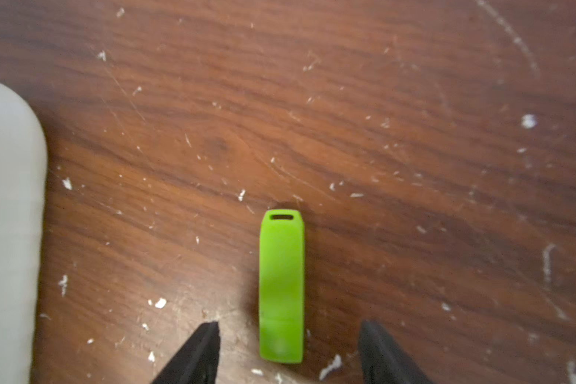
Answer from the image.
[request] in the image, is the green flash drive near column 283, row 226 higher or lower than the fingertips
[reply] higher
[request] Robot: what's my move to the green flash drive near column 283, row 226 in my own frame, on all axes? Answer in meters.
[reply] 0.002 to the left; 0.031 up; 0.026 forward
